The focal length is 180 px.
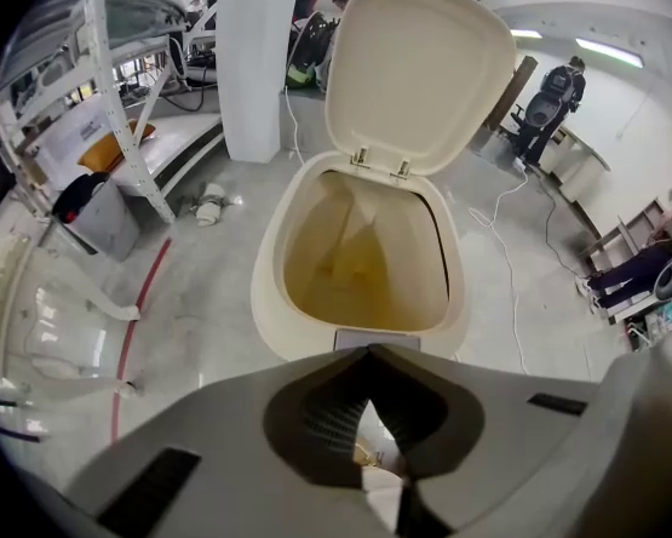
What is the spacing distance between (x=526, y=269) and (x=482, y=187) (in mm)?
564

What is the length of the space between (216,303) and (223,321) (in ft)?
0.191

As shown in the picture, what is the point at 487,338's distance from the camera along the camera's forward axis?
1.748ft

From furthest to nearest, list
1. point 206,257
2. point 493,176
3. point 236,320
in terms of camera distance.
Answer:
1. point 493,176
2. point 206,257
3. point 236,320

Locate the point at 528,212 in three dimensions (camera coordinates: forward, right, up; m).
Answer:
(0.863, 1.398, 0.400)

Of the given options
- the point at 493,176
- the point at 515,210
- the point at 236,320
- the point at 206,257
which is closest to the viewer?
the point at 236,320

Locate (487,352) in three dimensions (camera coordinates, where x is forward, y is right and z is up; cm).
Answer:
(51.0, 54.5, -32.1)

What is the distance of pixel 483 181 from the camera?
2.555 feet

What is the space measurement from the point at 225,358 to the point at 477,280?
0.939m

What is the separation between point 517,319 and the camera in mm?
577

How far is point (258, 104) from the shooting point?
1.828 feet

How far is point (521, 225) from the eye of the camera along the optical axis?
2.996 feet

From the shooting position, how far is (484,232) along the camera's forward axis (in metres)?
0.796

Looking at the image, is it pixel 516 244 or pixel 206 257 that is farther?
pixel 516 244

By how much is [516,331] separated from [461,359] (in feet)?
1.186

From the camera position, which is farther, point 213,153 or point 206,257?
point 213,153

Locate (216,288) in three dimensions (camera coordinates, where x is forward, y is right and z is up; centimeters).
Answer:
(50.3, -35.5, -6.2)

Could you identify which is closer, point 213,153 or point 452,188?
point 213,153

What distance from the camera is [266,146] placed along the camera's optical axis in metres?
0.726

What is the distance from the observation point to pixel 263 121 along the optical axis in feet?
2.060

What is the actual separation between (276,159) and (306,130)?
20.2 centimetres

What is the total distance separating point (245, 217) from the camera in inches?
24.63

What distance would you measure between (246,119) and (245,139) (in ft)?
0.318
